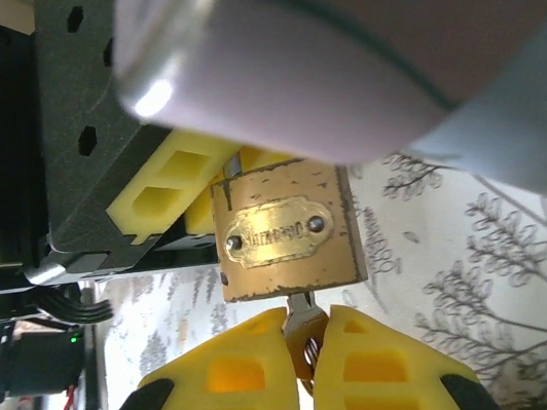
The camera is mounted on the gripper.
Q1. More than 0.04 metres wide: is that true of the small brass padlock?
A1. Nope

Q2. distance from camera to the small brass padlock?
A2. The small brass padlock sits about 0.079 metres away.

